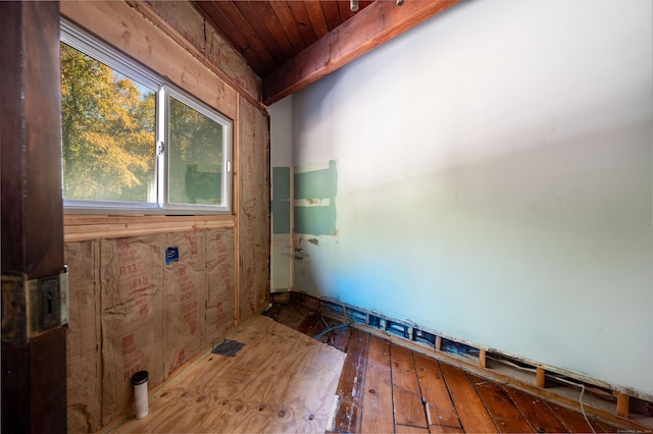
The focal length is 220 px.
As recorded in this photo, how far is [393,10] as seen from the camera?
1646 millimetres

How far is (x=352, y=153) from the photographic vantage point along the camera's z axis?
7.63 feet

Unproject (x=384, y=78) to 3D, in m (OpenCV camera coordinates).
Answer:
(0.56, -1.34, 2.09)

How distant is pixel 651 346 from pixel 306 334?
226 centimetres

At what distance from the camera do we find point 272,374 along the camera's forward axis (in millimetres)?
1613

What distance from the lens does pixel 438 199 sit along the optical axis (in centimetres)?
182

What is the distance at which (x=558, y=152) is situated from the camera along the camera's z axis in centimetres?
139

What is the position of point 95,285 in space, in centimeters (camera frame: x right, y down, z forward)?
(-121, 36, 113)

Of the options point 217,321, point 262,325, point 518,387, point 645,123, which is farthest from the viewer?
point 262,325

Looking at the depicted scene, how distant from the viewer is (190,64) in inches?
65.2

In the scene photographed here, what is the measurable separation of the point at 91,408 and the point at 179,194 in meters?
1.31

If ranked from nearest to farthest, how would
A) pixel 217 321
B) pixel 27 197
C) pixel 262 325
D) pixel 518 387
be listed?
pixel 27 197 → pixel 518 387 → pixel 217 321 → pixel 262 325

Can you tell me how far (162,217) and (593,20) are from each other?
2.95m

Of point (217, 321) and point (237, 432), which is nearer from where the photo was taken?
point (237, 432)

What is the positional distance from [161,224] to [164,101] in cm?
87

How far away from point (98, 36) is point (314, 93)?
75.6 inches

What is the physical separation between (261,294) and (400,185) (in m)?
2.03

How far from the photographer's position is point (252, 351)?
6.11 feet

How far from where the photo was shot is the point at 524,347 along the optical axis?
1.50 meters

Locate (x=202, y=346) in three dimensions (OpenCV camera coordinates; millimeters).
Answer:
(-1025, 1076, 1785)

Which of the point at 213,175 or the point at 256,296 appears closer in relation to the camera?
the point at 213,175

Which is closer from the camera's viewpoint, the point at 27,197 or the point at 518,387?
the point at 27,197

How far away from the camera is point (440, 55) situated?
1.79 metres
